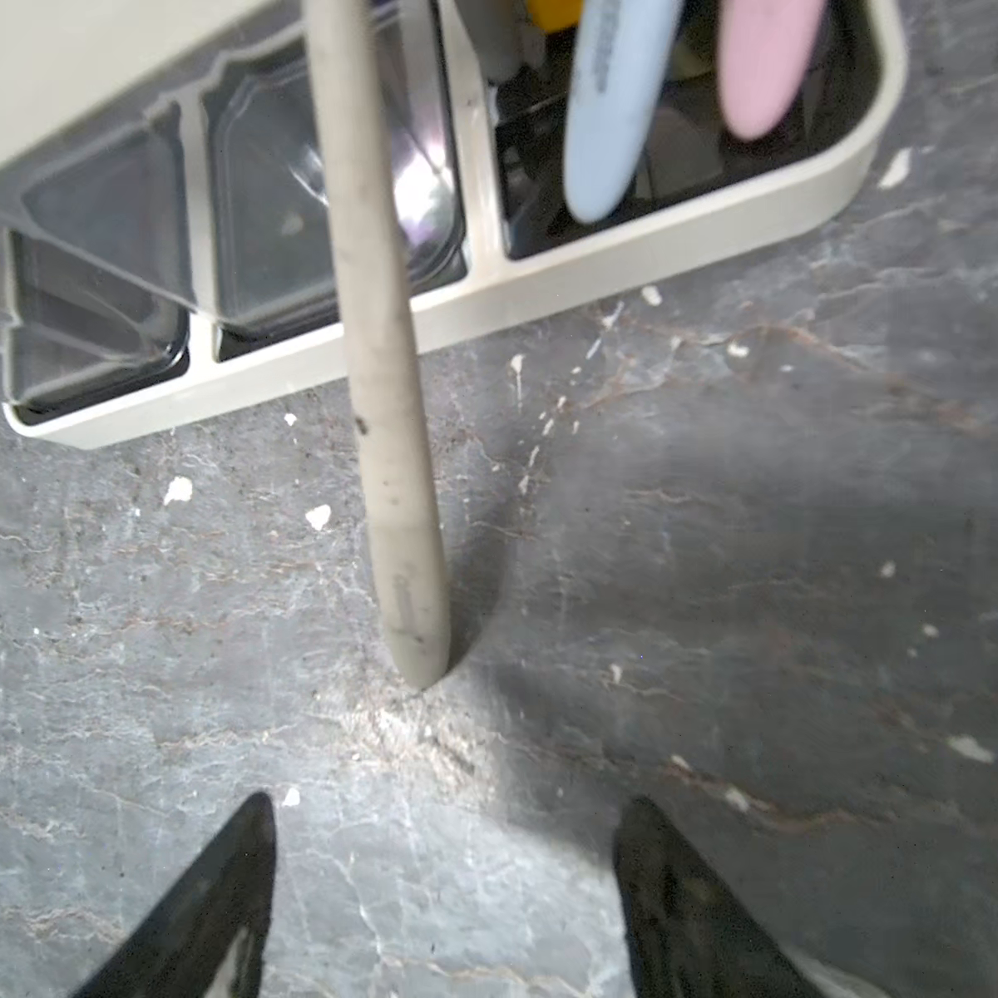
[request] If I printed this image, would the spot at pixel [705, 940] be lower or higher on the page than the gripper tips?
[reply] Lower.
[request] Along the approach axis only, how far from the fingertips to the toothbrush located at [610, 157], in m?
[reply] About 0.042 m.
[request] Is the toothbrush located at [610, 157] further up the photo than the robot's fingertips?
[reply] Yes.
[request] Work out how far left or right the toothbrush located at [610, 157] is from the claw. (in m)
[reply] 0.024 m to the right.
